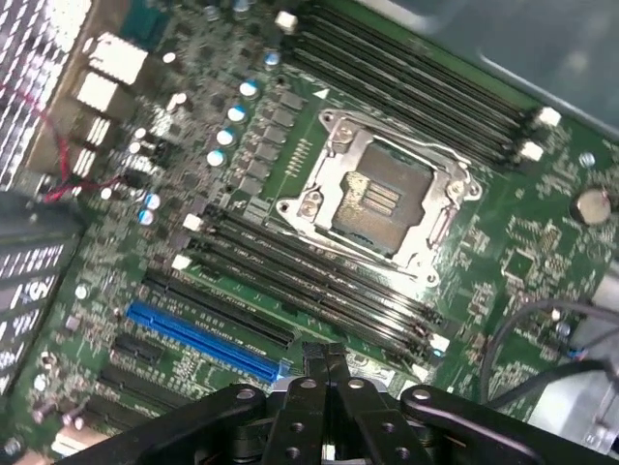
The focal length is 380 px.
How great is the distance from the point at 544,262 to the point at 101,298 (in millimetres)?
262

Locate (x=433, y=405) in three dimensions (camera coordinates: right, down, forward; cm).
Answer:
(3.2, 4.3, 9.7)

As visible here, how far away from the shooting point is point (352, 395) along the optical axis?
10.3 cm

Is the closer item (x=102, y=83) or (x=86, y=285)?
(x=102, y=83)

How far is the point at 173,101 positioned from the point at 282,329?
14.3 cm

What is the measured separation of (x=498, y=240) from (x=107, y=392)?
9.72 inches

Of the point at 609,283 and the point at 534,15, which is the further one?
the point at 609,283

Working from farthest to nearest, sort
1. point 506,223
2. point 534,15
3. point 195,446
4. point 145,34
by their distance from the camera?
point 506,223 > point 145,34 > point 534,15 > point 195,446

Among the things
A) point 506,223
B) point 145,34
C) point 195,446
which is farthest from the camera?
point 506,223

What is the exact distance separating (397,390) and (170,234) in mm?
162

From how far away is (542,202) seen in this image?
22.4cm

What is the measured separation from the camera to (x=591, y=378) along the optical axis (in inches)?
9.34

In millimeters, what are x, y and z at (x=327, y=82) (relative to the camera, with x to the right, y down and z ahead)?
(11, -87, 215)

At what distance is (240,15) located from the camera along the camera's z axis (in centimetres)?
21.0

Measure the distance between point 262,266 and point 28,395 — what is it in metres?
0.157

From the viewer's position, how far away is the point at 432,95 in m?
0.215

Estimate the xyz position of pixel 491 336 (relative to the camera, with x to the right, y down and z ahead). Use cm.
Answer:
(11.1, 6.0, 22.9)

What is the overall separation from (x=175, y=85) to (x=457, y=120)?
0.160m

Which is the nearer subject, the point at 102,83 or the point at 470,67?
the point at 102,83

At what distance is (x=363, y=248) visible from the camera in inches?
8.48

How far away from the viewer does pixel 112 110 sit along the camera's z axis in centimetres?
19.0

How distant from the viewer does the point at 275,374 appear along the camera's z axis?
21.5 cm

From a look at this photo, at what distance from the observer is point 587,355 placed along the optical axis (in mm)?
225
